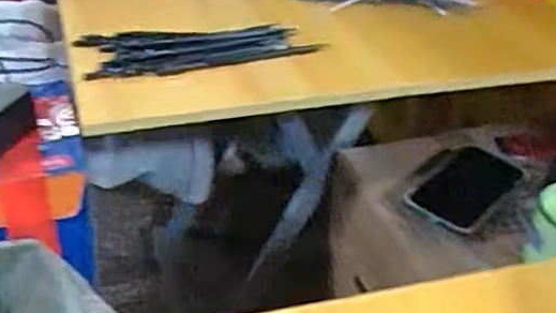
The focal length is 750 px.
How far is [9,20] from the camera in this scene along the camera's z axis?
38.21 inches

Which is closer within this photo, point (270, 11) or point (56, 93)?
point (56, 93)

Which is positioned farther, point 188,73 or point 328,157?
point 328,157

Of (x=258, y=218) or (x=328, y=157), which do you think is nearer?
(x=328, y=157)

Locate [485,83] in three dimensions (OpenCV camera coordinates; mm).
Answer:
(211, -75, 785)

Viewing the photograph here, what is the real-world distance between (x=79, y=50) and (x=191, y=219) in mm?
611

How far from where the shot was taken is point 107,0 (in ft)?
3.369

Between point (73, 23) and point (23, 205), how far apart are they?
43.5 centimetres

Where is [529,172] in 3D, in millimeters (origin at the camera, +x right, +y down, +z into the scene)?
(268, 16, 831)

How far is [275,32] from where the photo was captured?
0.809 m

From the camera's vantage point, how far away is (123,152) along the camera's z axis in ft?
3.346

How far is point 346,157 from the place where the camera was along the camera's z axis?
0.917 m

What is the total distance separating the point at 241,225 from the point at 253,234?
0.086 ft

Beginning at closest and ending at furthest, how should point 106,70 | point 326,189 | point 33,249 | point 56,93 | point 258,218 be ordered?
point 33,249 < point 106,70 < point 56,93 < point 326,189 < point 258,218

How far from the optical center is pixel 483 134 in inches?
37.83

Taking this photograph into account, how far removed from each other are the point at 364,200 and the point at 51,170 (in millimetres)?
340

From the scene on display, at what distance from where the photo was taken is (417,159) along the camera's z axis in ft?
2.950

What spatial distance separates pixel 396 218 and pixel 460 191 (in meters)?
0.074

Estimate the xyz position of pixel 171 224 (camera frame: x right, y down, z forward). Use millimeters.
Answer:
(-194, 124, 1350)

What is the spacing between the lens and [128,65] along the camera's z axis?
29.41 inches

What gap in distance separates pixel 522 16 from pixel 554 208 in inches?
12.52

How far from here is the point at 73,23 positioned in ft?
3.424

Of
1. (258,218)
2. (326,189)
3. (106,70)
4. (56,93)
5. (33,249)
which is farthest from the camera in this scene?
(258,218)
